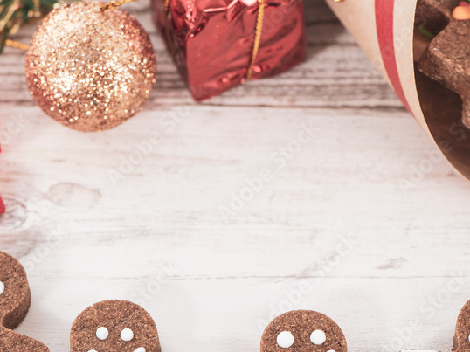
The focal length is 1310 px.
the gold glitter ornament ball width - 3.5 centimetres
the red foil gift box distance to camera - 35.6 centimetres
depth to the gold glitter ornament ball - 35.0 centimetres
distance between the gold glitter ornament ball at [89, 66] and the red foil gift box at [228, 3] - 4.1 centimetres
